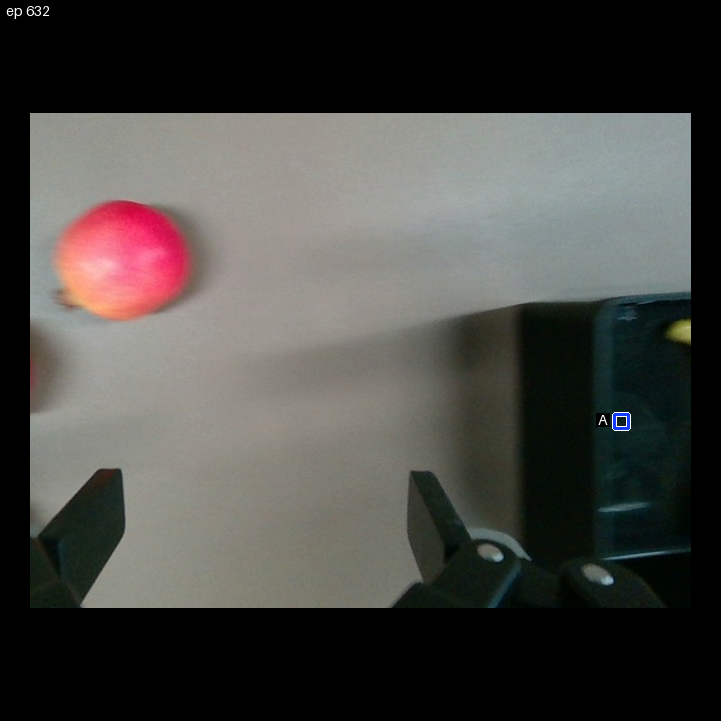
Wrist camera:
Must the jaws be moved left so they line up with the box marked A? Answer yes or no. no
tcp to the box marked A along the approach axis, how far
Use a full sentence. Looking down the gripper's axis, the fingertips are behind the box marked A by 0.228 m.
